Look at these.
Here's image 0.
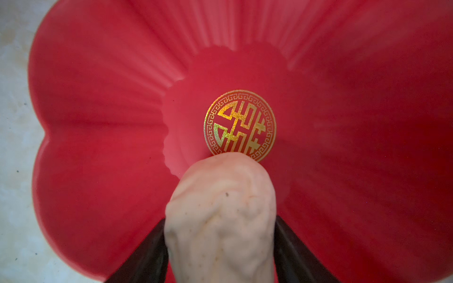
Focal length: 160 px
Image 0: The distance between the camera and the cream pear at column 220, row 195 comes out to 7.6 cm.
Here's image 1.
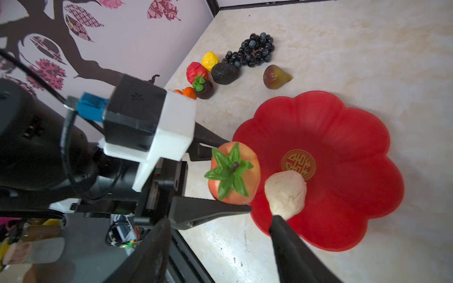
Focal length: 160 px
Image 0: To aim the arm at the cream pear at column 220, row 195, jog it 0.1 cm left and 3.0 cm up.
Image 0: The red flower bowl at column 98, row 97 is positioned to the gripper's left.
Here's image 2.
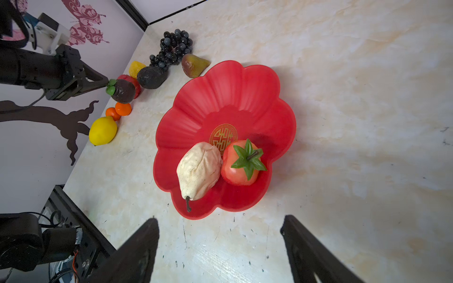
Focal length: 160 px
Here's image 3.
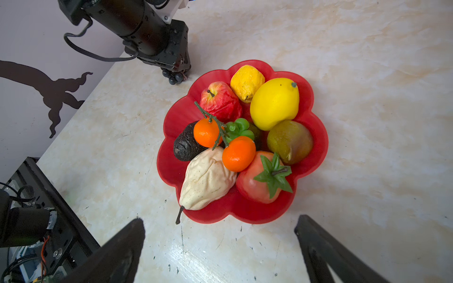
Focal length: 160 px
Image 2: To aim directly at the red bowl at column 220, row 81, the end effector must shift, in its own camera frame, up.
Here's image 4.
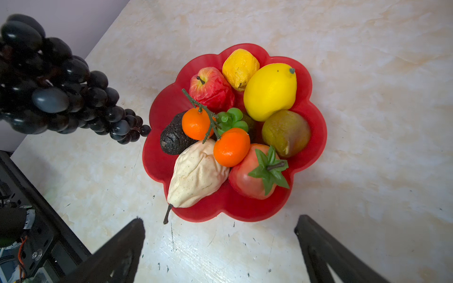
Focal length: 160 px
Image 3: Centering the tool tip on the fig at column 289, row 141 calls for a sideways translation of 7.8 cm right.
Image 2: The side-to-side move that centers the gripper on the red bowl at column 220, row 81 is 0.3 cm left.
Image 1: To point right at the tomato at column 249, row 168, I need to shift 2.4 cm right and 0.1 cm up.
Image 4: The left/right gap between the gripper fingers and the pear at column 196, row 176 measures 3.0 cm left.
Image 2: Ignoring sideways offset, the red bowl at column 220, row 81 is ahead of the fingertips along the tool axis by 26.5 cm.
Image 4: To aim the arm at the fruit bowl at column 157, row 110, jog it 11.2 cm left and 0.3 cm up.
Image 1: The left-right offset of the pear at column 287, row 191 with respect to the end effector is 10.1 cm right.
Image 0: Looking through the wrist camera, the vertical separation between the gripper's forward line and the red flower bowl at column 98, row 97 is 6.1 cm up.
